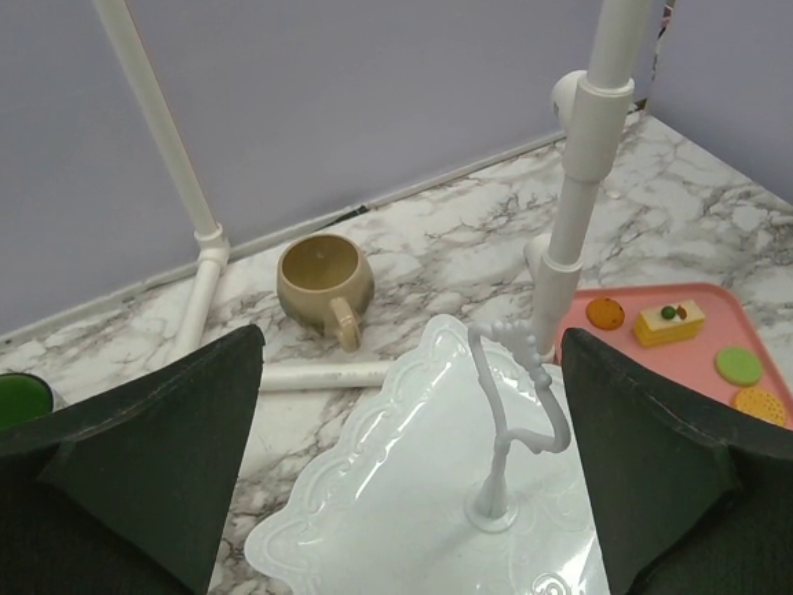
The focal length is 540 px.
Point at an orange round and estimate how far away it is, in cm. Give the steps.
Pixel: (603, 311)
Opposite edges: (587, 314), (624, 314)
Size in the image = 624 − 587 = 37 px
True size ≈ 4.1 cm
Depth = focal length × true size ÷ size in the image = 540 × 4.1 ÷ 37 = 59.8 cm
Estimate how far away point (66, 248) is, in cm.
59.3
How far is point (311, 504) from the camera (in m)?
0.226
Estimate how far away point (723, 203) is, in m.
0.741
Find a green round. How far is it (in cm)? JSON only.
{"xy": [738, 367], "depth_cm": 55.3}
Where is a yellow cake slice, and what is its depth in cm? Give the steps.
Pixel: (668, 322)
Opposite edges: (633, 330), (703, 316)
Size in the image = √((703 − 633)² + (330 − 316)²) = 71 px
True size ≈ 7.3 cm
Depth = focal length × true size ÷ size in the image = 540 × 7.3 ÷ 71 = 55.5 cm
